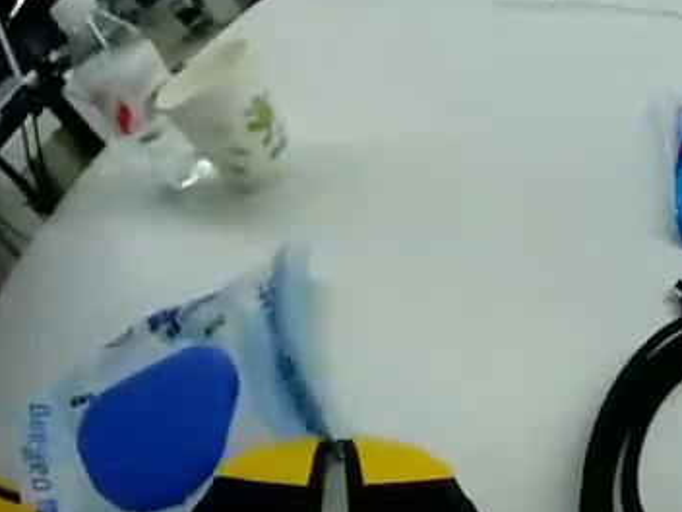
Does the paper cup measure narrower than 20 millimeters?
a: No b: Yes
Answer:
a: No
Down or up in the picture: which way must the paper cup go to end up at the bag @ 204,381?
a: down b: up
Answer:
a: down
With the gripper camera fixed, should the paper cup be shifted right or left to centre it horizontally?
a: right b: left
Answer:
a: right
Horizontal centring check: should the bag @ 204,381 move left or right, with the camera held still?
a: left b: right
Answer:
b: right
